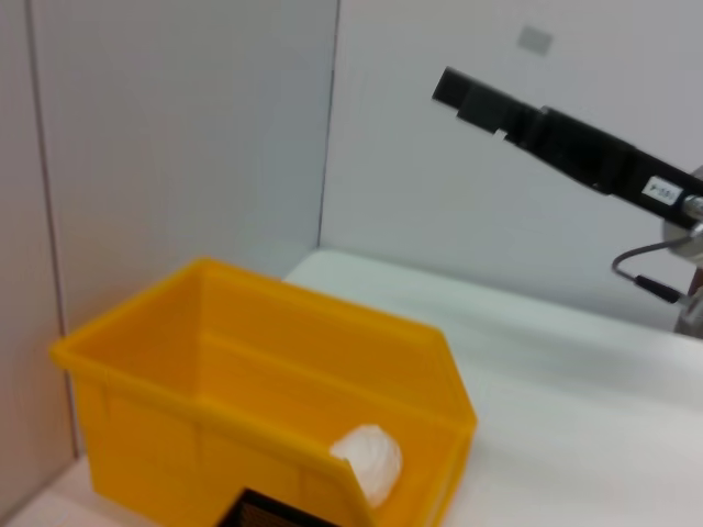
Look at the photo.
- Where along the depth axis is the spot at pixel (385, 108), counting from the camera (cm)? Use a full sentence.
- Measured from the camera, the spot at pixel (385, 108) is 73.6 cm away.
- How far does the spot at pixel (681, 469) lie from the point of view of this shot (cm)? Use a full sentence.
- From the lens, the spot at pixel (681, 469) is about 50.8 cm away.
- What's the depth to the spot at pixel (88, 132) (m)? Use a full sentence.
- The range from the camera to the spot at pixel (88, 132) is 0.389 m.
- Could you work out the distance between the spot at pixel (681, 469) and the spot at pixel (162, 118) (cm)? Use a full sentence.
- The 3D distance between the spot at pixel (681, 469) and the spot at pixel (162, 118) comes to 45.7 cm.
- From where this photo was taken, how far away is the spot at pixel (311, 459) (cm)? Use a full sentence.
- The spot at pixel (311, 459) lies at roughly 31.8 cm from the camera.
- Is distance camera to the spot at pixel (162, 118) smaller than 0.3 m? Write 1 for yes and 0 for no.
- 0
